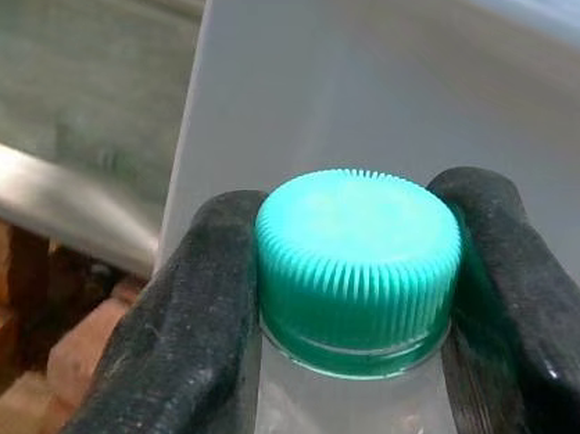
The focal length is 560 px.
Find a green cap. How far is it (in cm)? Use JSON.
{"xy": [360, 247], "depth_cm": 7.4}
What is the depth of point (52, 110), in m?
0.654
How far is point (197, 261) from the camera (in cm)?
7.2
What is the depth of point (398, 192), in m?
0.086
